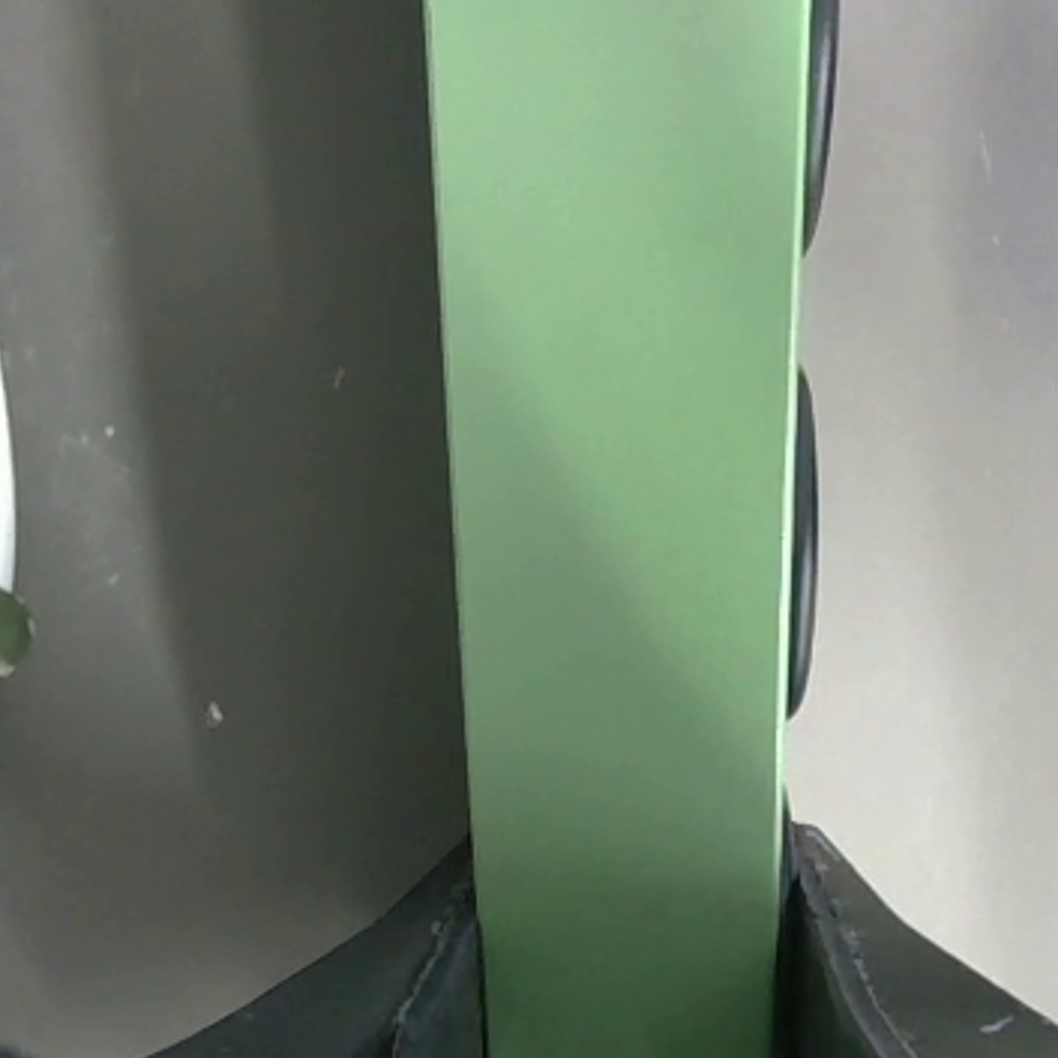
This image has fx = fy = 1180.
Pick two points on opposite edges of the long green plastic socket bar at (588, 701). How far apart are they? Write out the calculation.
True span ≈ 2.7 cm
Edge pixels: (466, 701), (780, 701)
Span in pixels = 780 − 466 = 314 px
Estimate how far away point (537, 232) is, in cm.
8.7
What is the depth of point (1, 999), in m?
0.114
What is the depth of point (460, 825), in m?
0.146
